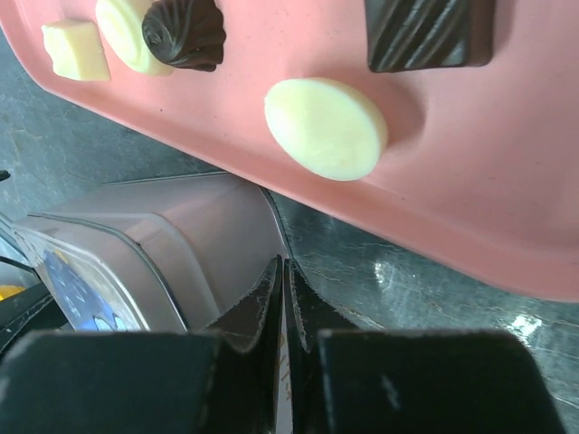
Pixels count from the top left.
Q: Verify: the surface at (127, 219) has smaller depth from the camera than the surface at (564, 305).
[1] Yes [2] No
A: 2
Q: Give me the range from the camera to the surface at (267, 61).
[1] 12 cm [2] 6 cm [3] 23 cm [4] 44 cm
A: 1
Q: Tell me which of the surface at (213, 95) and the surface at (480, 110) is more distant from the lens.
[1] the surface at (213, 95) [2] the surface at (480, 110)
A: 1
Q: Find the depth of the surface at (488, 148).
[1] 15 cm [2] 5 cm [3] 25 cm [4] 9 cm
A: 4
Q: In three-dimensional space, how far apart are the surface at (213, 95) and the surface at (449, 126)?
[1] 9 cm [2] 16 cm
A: 1
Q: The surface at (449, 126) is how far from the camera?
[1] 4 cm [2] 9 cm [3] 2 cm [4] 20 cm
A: 2
